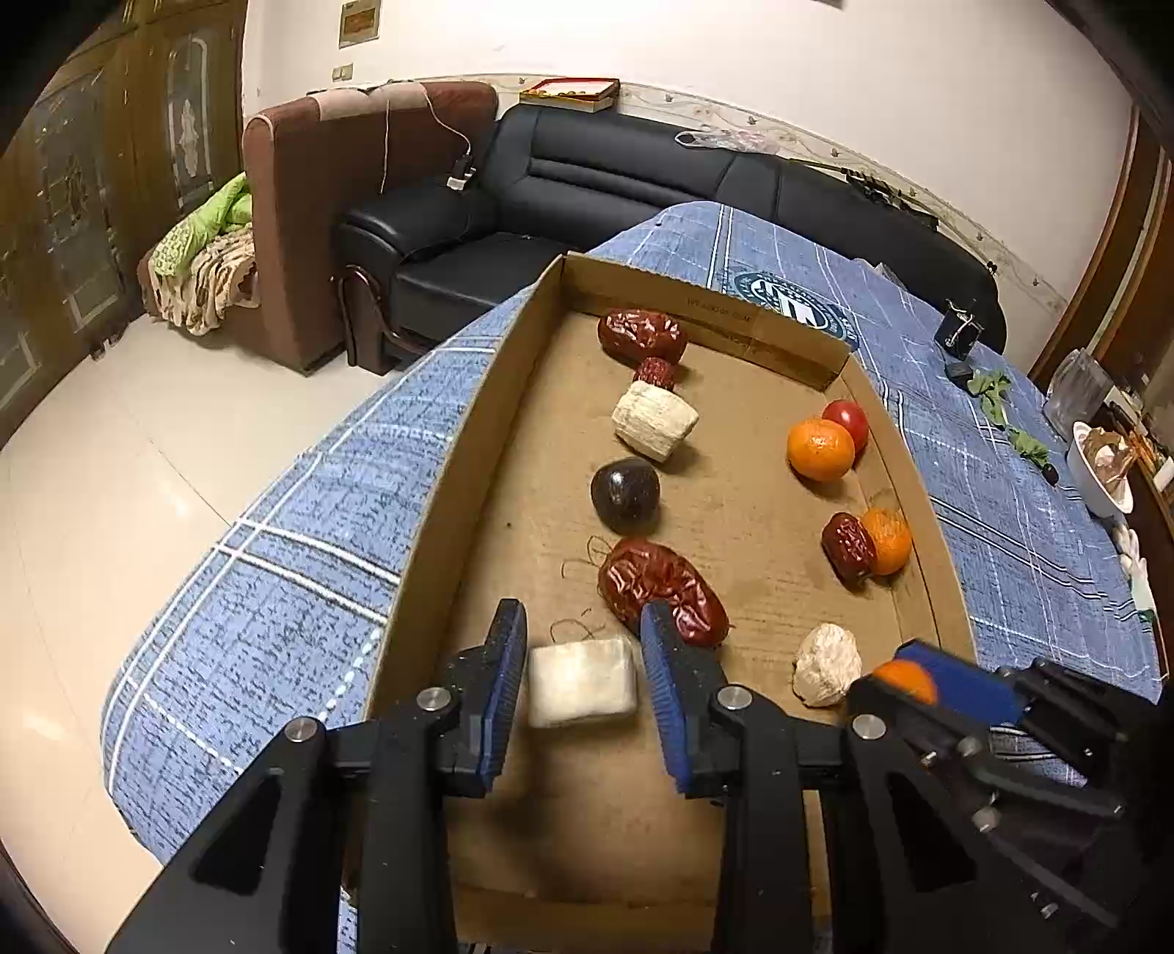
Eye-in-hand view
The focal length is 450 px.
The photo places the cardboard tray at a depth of 9.9 cm.
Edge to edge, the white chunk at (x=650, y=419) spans 3.0 cm.
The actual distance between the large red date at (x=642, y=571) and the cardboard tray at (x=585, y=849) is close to 8.7 cm.
